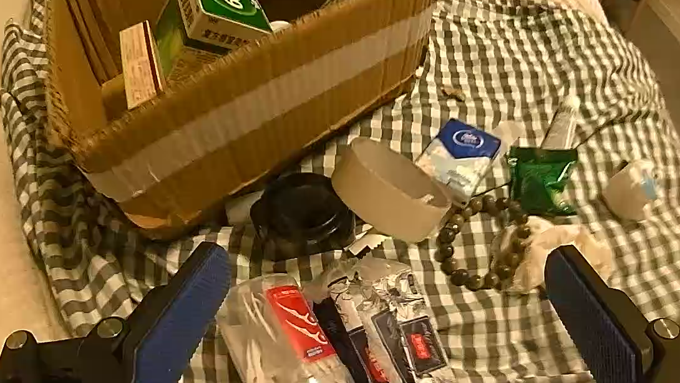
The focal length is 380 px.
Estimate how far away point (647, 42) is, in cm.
173.7
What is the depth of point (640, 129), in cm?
37.0
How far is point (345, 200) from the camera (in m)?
0.243
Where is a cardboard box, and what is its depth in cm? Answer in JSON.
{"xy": [252, 97], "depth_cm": 20.4}
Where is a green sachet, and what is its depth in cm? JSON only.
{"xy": [541, 179], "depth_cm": 30.0}
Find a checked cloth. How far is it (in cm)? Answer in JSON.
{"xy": [558, 59], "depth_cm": 42.6}
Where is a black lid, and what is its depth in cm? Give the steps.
Position in the image: (301, 216)
Edge pixels: (293, 172), (311, 254)
Size in the image = √((311 - 293)² + (254 - 172)²) = 84 px
Actual size ≈ 6.1 cm
Depth = focal length · actual size / size in the image = 380 · 6.1 / 84 = 27.6 cm
